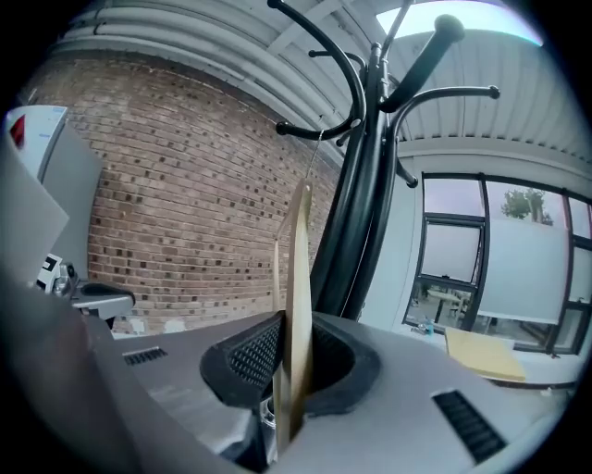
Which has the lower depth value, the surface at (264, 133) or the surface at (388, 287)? The surface at (264, 133)
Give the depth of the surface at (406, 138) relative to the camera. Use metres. 1.40 m
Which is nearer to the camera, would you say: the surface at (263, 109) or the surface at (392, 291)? The surface at (263, 109)
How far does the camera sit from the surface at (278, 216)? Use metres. 1.32 m
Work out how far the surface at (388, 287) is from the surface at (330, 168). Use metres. 1.74 m
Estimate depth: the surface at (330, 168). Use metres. 1.81 m
